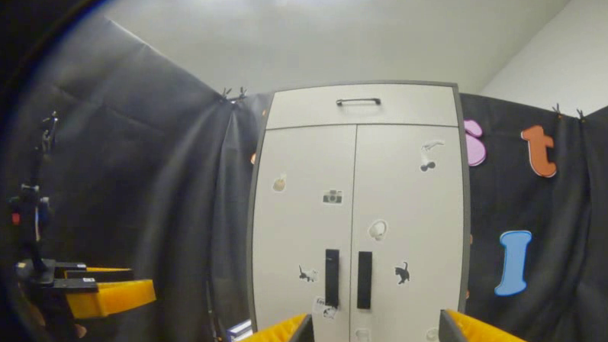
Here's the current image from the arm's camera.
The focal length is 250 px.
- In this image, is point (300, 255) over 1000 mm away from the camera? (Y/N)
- N
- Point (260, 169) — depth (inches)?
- About 24.7 in.
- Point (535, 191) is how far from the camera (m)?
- Maybe 0.672 m.
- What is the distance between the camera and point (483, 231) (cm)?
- It's 70.3 cm away.
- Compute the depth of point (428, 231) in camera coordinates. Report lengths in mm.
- About 456 mm from the camera.
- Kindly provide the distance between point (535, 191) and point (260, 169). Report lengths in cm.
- Roughly 104.8 cm in a straight line.
